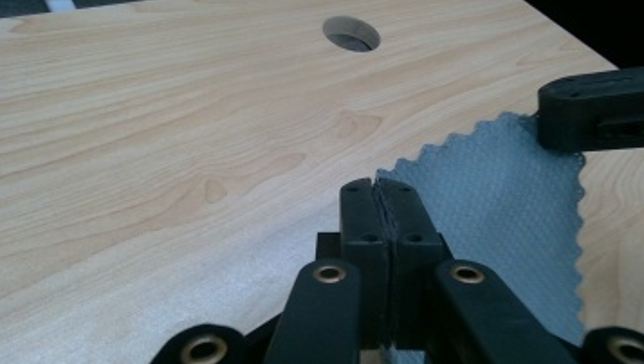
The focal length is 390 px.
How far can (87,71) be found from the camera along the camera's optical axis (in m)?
0.245

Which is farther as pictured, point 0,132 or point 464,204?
point 0,132

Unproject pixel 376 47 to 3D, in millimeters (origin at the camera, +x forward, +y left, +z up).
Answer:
(330, -46, 113)

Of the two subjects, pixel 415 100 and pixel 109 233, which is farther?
pixel 415 100

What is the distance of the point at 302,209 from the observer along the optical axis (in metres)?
0.215

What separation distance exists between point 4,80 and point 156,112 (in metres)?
0.084

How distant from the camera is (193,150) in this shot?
0.224 m

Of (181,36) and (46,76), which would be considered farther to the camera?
(181,36)

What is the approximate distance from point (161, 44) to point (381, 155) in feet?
0.554

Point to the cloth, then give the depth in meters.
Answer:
[504, 217], 0.151 meters

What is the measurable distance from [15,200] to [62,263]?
0.042 m

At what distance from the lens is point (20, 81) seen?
0.753ft

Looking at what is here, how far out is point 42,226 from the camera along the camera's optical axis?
0.597 ft

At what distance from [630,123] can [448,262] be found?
0.101m

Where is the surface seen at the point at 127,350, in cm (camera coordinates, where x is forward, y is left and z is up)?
(15.8, 7.8, -6.8)

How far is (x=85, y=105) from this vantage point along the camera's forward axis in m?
0.229

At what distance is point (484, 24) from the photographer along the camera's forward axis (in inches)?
15.34

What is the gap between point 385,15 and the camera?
0.358m
